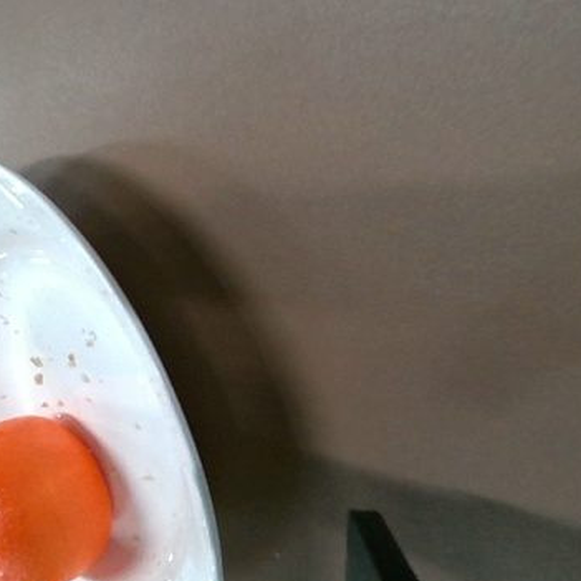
Swinging the camera left or right: which one points it more at the orange seen at (27,479)?
Answer: Left.
Would it be wrong to say the part of the white plate seen at (20,325) is in the right half of the picture?
Answer: Yes.
For someone facing the lens head-on, which arm, right or left, would have to reach across their body to touch the white plate seen at (20,325)?
Answer: Left.
